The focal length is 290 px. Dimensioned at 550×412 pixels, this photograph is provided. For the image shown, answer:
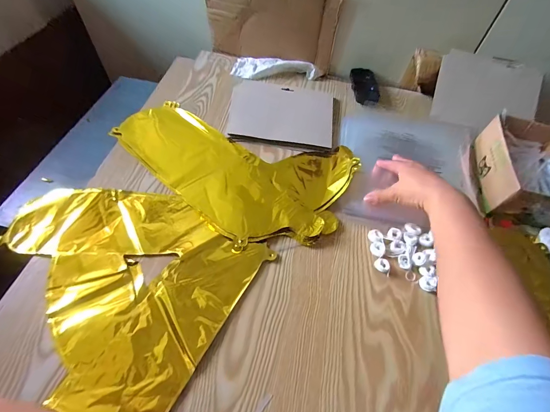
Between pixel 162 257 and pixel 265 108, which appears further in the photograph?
pixel 265 108

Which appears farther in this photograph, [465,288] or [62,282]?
[62,282]

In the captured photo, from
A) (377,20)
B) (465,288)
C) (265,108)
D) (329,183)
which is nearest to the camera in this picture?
(465,288)

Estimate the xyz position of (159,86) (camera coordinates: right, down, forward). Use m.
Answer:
(-0.245, -0.255, 0.624)

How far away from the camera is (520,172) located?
50.7 centimetres

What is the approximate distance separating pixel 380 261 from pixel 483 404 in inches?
8.75

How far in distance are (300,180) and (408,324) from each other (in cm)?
26.5

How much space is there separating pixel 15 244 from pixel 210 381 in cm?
34.4

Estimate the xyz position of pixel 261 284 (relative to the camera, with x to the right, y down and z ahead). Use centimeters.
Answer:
(-1.8, 10.7, 39.3)

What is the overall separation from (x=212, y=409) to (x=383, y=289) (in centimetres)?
25.5

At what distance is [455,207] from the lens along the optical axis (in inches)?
12.72

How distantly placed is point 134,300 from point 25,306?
0.130 meters

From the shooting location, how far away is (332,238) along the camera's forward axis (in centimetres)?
44.1

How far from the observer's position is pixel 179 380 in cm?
32.2

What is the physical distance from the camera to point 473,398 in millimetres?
211

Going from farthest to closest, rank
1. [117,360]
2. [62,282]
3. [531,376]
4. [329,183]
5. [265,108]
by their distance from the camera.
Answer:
[265,108], [329,183], [62,282], [117,360], [531,376]

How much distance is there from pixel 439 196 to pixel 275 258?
0.738 ft

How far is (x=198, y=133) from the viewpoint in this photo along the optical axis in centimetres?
55.1

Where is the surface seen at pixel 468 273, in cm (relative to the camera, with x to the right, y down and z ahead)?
(18.5, 6.4, 27.6)

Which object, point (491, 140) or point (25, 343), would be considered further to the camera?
point (491, 140)

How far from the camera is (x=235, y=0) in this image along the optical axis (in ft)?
2.030

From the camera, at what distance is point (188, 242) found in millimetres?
416

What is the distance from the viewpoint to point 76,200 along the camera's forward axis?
448mm
